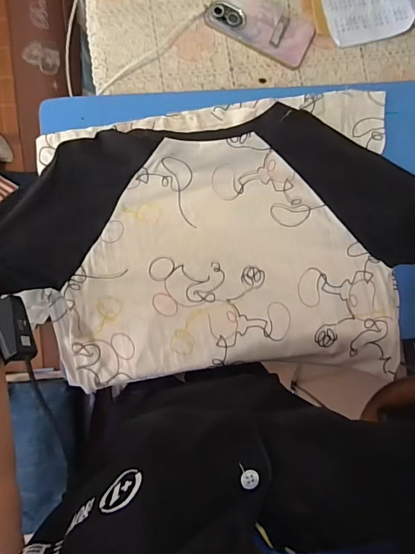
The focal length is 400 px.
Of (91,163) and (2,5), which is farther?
(2,5)

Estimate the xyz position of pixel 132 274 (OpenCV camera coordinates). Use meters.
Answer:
(-0.101, -0.005, 0.553)

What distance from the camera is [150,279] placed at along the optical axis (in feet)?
1.832

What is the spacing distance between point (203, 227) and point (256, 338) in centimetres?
17.5

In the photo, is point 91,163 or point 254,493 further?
point 91,163

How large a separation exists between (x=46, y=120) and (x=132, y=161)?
0.443ft

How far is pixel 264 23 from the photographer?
59.7 centimetres

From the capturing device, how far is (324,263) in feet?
1.888

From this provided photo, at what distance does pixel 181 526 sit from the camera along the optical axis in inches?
7.76

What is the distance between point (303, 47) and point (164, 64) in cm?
21.8

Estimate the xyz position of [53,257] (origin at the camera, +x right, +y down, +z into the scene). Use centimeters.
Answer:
(-20.4, -2.7, 54.0)

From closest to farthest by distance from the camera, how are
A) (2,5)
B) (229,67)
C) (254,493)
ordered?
1. (254,493)
2. (229,67)
3. (2,5)

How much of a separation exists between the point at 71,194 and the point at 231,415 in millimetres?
388

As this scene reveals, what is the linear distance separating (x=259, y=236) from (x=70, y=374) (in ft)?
1.059

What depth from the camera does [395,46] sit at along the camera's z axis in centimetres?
63.0

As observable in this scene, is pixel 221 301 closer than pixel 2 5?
Yes

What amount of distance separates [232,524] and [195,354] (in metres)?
0.379

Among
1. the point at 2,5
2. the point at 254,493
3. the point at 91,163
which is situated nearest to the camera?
the point at 254,493

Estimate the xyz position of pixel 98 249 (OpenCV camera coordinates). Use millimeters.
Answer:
(-146, -38, 547)

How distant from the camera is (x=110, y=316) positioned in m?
0.564

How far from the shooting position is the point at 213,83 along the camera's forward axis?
0.603 m

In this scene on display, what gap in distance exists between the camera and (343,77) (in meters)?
0.620

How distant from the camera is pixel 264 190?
0.576 m
